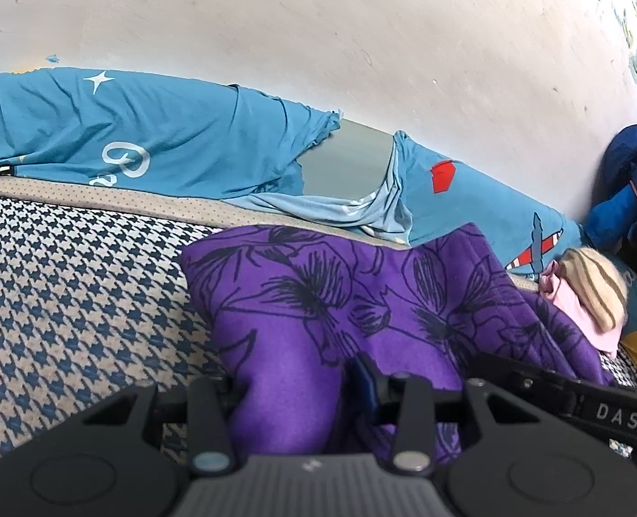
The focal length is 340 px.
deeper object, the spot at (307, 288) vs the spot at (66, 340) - The spot at (66, 340)
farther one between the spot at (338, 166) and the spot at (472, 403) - The spot at (338, 166)
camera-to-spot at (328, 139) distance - 464 mm
